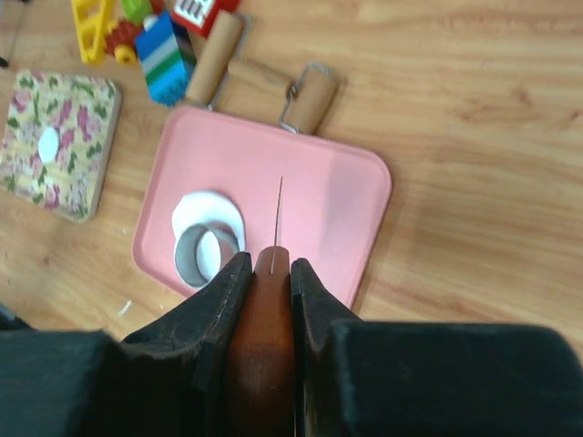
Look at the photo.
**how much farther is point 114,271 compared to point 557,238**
Roughly 248 mm farther from the camera.

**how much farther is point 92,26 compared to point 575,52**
Roughly 289 mm farther from the camera.

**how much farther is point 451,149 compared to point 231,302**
Roughly 248 mm farther from the camera.

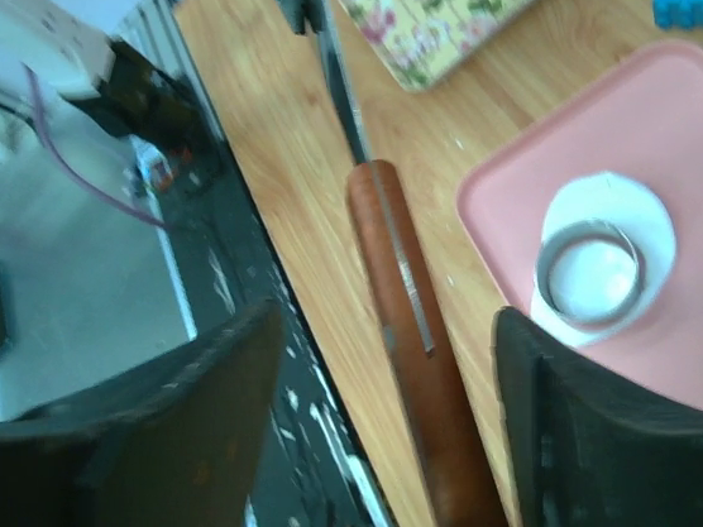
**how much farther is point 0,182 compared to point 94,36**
Roughly 396 mm farther from the camera.

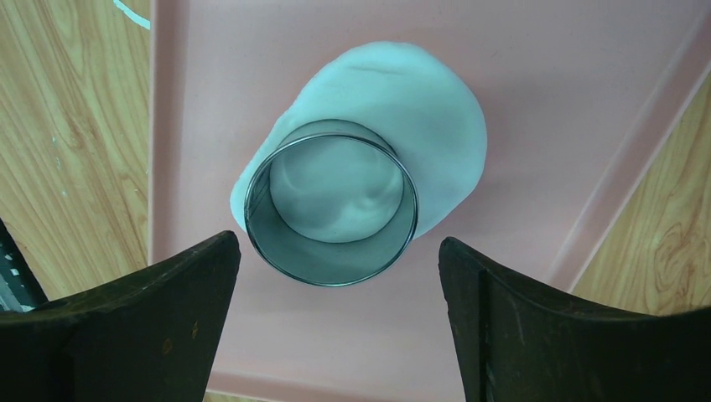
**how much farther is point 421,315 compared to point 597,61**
Roughly 62 mm farther from the camera.

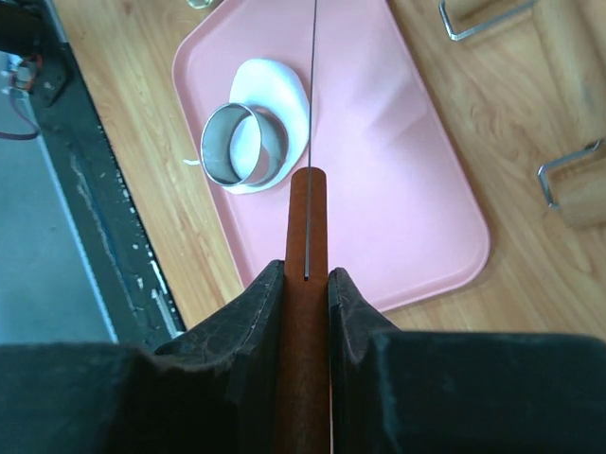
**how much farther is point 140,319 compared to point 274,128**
Roughly 146 mm farther from the camera.

